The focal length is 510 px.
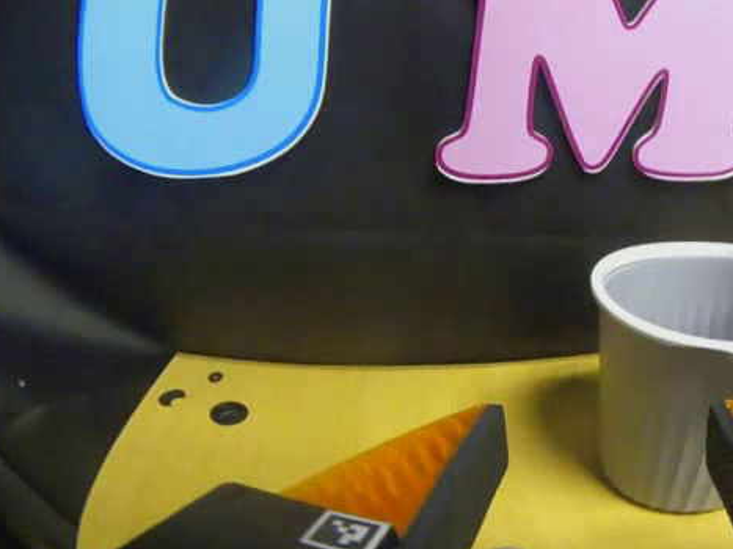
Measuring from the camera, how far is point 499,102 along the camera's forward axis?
41.0cm

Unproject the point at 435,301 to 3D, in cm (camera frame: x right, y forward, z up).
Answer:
(7.3, 53.7, -3.3)

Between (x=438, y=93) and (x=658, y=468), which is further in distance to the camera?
(x=438, y=93)

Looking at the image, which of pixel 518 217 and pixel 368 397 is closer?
pixel 518 217

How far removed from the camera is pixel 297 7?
0.379 metres

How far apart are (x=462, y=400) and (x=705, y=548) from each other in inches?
12.00

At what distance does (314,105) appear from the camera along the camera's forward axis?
42.9 centimetres

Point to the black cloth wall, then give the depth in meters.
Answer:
(390, 253), 0.509 meters

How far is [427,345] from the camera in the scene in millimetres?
574

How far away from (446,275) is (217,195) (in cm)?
25.3

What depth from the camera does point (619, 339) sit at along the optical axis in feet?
0.955

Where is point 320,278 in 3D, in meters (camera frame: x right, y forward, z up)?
(-0.049, 0.536, -0.006)

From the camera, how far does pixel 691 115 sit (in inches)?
15.16

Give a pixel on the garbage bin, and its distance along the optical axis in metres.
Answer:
[716, 370], 0.239 metres

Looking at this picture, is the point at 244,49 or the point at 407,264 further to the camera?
the point at 407,264

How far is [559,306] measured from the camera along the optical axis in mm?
522

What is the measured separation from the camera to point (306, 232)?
50.6cm

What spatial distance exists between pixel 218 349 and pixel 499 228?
0.392 m

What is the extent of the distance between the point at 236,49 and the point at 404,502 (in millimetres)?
428
